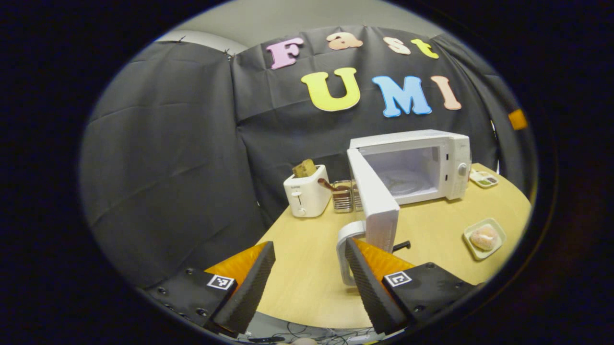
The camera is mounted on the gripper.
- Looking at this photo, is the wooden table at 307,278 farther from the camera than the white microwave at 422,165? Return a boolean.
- false
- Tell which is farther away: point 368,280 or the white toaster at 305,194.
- Looks like the white toaster at 305,194.
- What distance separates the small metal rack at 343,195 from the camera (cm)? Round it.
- The camera is 55 cm from the small metal rack at 343,195.
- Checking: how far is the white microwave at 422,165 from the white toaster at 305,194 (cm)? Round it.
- That's roughly 50 cm.
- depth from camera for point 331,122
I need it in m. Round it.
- About 0.80 m.
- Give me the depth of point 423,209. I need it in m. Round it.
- Roughly 0.39 m from the viewpoint.
